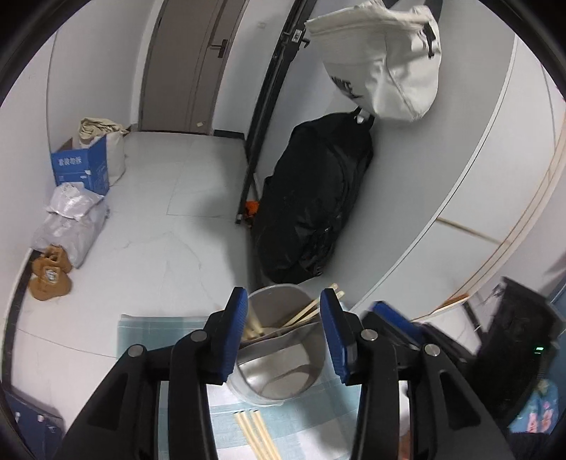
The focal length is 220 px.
> How far away from the viewer does pixel (455, 135) sit? (Unit: meters) Number only.
0.236
> Please give distance of pixel (111, 139) from pixel (107, 178). (Unit: meters) Number only.
0.237
> Camera distance of pixel (107, 178)? (Unit: meters) Number only.
0.953
